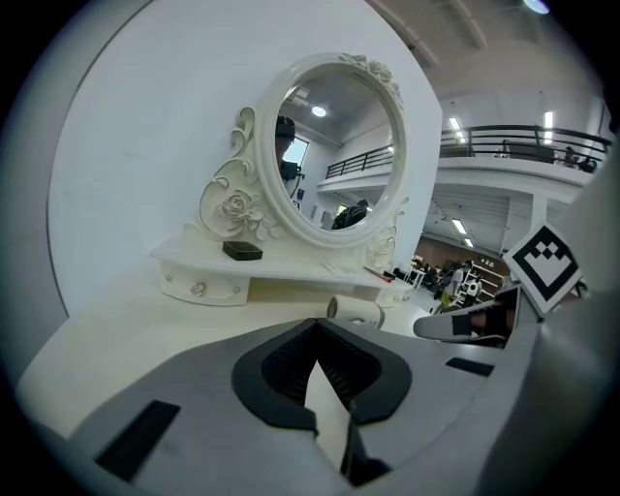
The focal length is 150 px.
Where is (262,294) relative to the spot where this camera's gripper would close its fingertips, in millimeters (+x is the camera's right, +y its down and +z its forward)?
(-128, 59, 222)

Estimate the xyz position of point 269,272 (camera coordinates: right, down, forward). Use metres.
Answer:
(-0.079, 0.046, 0.264)

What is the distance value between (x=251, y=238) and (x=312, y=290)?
23.4 cm

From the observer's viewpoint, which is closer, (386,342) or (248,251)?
(386,342)

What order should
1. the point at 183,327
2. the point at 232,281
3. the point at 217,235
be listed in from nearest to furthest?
1. the point at 183,327
2. the point at 232,281
3. the point at 217,235

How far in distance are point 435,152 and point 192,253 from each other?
45.46 inches

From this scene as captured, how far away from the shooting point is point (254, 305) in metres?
0.29

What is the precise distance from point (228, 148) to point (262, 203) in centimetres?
15.1

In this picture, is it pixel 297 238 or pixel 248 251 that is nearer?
pixel 248 251

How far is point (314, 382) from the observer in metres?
0.16

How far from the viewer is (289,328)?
0.09 m

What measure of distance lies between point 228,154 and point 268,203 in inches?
5.86

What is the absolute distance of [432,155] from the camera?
59.2 cm

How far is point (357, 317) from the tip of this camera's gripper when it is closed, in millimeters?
191

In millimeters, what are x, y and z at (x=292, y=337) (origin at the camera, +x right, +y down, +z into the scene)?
(-12, 52, 78)

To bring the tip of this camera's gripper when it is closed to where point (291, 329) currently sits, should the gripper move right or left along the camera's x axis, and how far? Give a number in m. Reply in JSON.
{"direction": "left", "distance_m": 0.022}

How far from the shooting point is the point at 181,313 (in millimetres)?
187

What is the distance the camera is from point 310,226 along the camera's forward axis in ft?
1.26

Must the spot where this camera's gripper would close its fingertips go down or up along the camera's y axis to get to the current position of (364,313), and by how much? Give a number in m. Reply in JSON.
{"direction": "down", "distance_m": 0.078}

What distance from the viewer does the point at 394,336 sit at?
75mm

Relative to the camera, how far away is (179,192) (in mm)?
247

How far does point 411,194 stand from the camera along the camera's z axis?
1.770 ft

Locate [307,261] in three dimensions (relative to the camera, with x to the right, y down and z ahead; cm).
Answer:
(-1.3, 3.7, 41.0)

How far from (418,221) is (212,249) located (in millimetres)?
843

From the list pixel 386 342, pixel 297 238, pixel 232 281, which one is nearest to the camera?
pixel 386 342

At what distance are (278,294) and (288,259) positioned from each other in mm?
94

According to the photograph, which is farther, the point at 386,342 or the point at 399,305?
the point at 399,305
